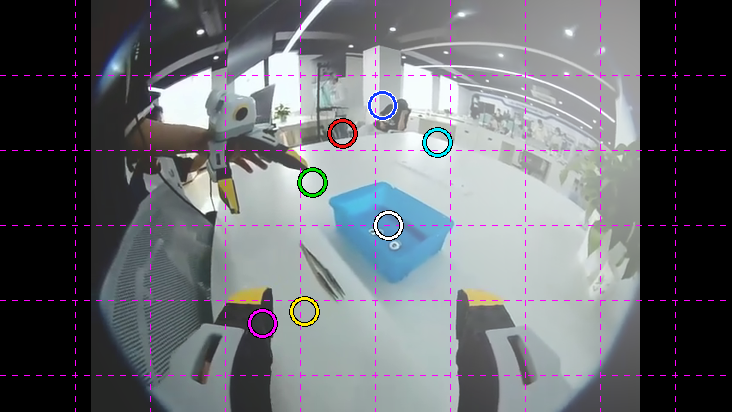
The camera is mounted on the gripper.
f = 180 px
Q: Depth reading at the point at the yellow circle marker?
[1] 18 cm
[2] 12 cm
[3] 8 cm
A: [1]
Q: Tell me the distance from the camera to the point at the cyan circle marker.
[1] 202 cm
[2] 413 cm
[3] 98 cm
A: [3]
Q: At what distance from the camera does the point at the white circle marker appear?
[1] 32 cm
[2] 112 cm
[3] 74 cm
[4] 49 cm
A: [1]
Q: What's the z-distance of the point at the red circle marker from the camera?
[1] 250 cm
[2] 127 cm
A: [1]
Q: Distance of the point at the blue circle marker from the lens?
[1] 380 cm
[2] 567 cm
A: [1]
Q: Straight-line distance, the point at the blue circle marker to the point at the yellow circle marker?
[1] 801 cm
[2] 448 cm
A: [2]
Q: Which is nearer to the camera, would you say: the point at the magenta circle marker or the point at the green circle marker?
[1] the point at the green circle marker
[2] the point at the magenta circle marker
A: [2]
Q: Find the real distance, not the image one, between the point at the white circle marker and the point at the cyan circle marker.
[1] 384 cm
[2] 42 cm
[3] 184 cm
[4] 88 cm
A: [4]
